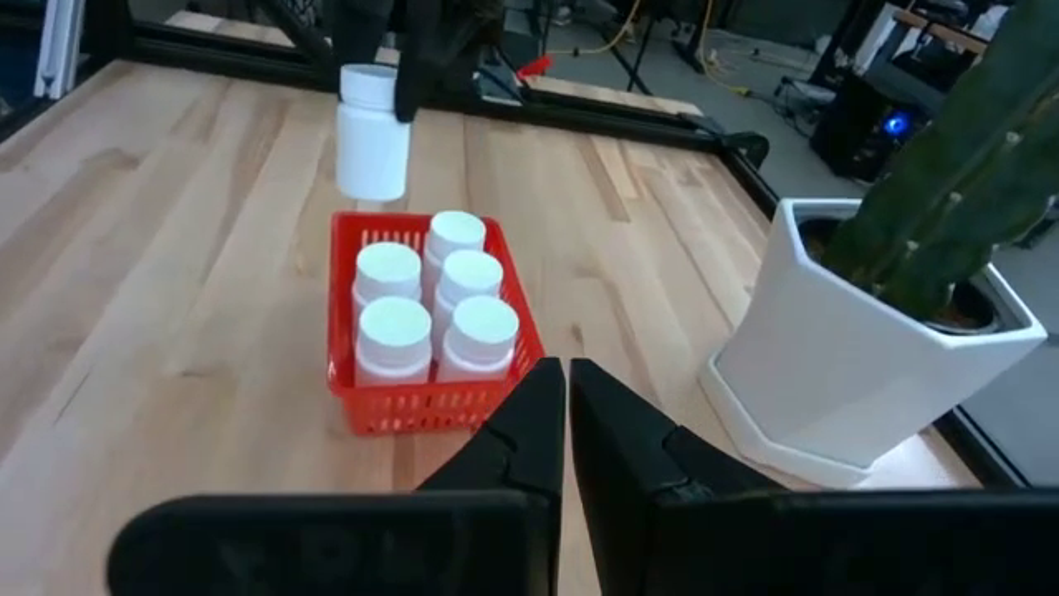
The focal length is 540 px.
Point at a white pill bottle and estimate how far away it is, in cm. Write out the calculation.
Pixel: (373, 143)
Opposite edges: (336, 133), (409, 133)
Size in the image = 409 - 336 = 73 px
True size ≈ 3.8 cm
Distance = focal length * true size / size in the image = 540 * 3.8 / 73 = 28.1 cm
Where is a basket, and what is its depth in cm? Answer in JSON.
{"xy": [432, 406], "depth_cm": 28.3}
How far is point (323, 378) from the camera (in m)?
0.323
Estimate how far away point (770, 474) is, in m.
0.341
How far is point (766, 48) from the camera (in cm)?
449.5
